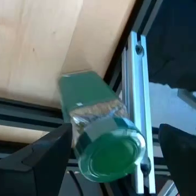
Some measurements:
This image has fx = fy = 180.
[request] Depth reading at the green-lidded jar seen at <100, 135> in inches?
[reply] 4.0 in or so.
